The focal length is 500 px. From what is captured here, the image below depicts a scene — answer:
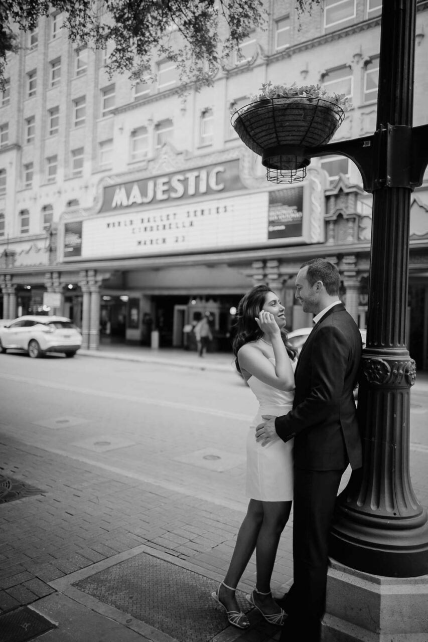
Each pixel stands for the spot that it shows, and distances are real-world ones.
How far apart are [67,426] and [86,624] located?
558cm

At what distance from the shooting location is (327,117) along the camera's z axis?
2830 mm

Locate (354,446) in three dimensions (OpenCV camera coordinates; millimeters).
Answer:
(755, 673, 2678)

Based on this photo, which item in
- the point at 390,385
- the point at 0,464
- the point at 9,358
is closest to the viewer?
the point at 390,385

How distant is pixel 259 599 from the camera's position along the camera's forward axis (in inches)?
119

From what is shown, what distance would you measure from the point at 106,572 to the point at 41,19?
31.2 metres

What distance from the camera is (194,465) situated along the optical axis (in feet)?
20.6

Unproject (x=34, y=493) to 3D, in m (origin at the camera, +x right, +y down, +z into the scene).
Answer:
(-1.84, 1.76, 5.09)

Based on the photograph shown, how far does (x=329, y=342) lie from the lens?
8.45ft

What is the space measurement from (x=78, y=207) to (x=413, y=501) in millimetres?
26522

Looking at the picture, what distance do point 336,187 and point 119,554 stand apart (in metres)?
15.4

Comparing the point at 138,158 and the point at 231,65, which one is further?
the point at 138,158

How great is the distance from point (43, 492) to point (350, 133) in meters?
17.4

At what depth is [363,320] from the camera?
19.4m

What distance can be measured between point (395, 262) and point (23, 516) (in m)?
3.84

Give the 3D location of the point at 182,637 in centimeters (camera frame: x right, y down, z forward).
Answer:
(-18, 180, 284)

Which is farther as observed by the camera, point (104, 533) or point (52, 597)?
point (104, 533)

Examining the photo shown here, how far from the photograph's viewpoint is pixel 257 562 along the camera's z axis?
3016mm

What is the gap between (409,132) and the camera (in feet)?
8.90

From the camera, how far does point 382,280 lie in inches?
105

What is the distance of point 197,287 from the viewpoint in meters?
25.4

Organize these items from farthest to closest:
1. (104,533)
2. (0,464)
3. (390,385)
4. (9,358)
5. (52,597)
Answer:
1. (9,358)
2. (0,464)
3. (104,533)
4. (52,597)
5. (390,385)

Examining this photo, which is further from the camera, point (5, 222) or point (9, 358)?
point (5, 222)
